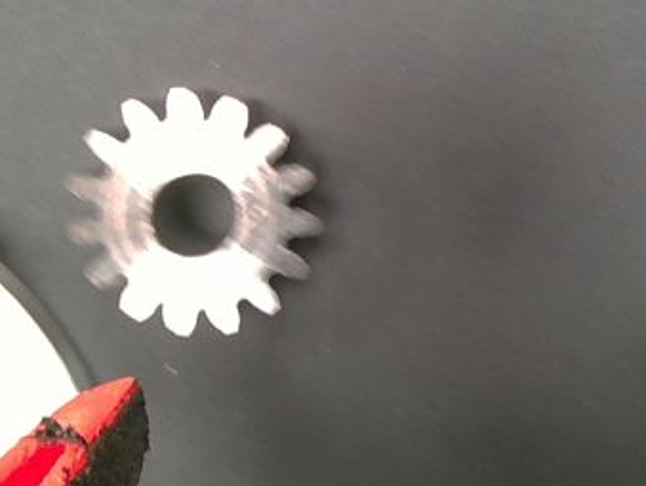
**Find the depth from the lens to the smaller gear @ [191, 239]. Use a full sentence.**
From the lens, the smaller gear @ [191, 239] is about 14.4 cm away.

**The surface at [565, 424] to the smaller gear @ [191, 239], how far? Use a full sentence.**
The segment joining the surface at [565, 424] and the smaller gear @ [191, 239] has a length of 9.4 cm.

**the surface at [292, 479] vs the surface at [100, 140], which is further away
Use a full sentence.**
Out of the surface at [292, 479] and the surface at [100, 140], the one further from the camera is the surface at [292, 479].

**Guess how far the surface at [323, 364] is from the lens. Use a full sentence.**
The camera sees the surface at [323, 364] at a depth of 16.3 cm.

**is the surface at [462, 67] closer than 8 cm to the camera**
No.

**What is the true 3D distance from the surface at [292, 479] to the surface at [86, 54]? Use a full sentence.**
As the crow flies, the surface at [292, 479] to the surface at [86, 54] is 10.1 cm.

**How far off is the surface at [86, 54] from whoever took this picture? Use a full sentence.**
Seen from the camera, the surface at [86, 54] lies at a depth of 14.7 cm.

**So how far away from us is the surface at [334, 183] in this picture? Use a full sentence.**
The estimated depth of the surface at [334, 183] from the camera is 15.3 cm.

